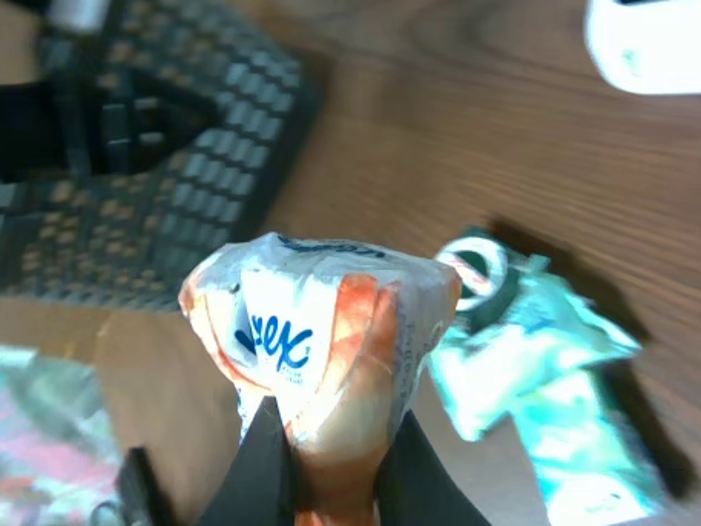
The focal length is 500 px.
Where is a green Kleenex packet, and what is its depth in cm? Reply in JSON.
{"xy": [602, 488], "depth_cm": 24.5}
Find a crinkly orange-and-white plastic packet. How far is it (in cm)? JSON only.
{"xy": [318, 313], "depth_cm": 7.5}
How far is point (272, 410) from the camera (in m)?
0.078
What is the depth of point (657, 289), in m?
0.279
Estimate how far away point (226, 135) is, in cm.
54.2
